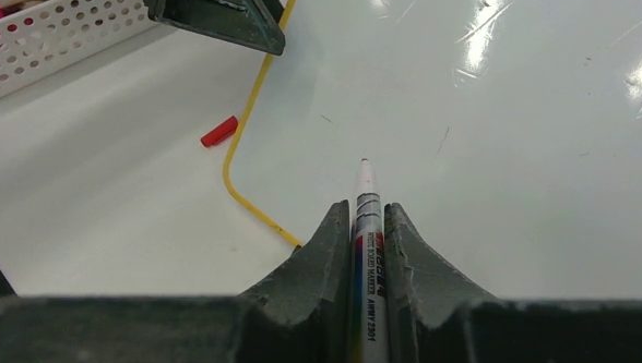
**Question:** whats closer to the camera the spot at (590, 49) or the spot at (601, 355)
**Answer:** the spot at (601, 355)

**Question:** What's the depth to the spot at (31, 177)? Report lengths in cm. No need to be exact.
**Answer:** around 46 cm

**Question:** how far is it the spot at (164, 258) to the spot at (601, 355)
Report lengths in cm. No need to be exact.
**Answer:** around 42 cm

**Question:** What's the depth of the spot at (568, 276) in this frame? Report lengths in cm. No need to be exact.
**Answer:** around 29 cm

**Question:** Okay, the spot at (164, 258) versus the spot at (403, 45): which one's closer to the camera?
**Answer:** the spot at (403, 45)

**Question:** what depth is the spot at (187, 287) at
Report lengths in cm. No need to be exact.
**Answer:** around 41 cm

